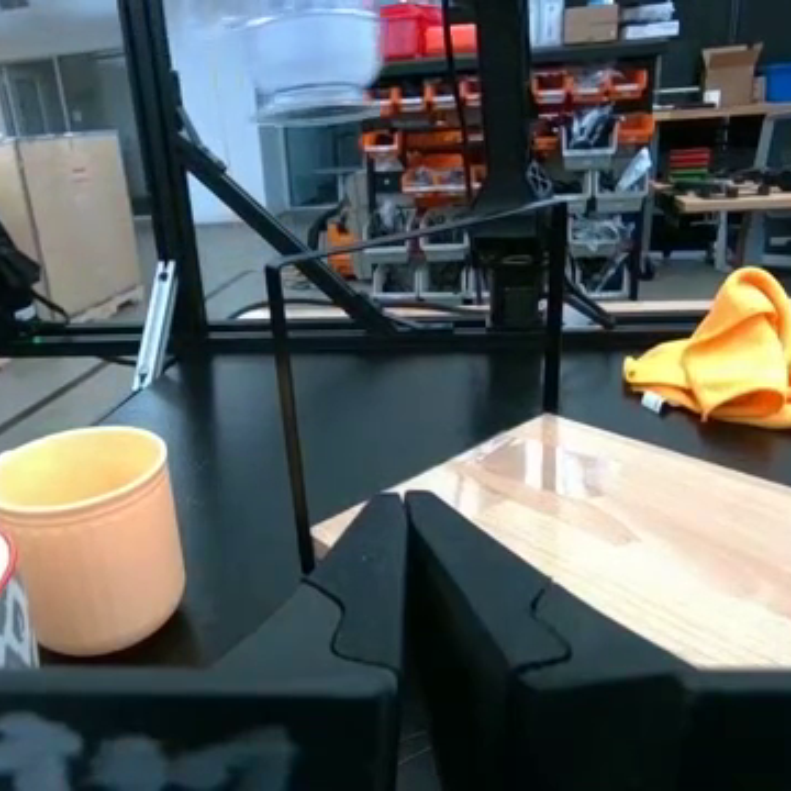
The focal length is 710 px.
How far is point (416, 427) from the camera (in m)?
0.563
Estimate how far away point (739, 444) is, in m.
0.492
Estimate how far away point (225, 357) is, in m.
0.775
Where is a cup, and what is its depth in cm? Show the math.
Location: (60, 480)
Opposite edges: (61, 434), (131, 642)
Size in pixels = √((131 - 61)² + (642 - 434)²) = 219 px
Real size ≈ 11.3 cm
Distance = focal length · real size / size in pixels = 710 · 11.3 / 219 = 36.6 cm
